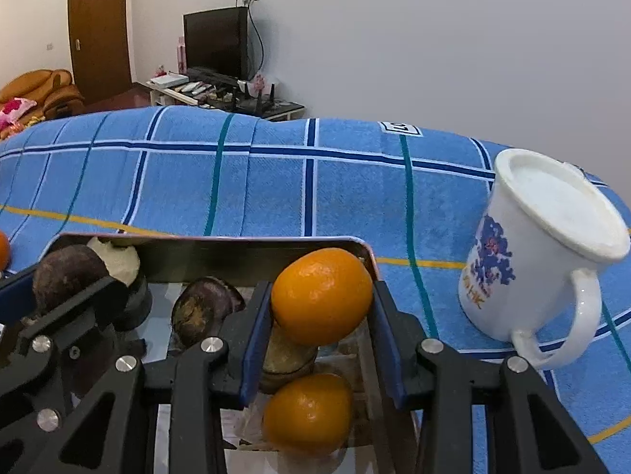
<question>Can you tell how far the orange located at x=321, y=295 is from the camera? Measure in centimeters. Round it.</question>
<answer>~10 centimeters</answer>
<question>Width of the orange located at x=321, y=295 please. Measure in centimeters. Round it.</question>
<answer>~4 centimeters</answer>
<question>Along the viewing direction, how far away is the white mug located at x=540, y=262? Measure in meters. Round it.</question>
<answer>~0.11 meters</answer>
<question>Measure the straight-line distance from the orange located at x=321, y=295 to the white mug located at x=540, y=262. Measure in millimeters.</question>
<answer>~106 millimeters</answer>
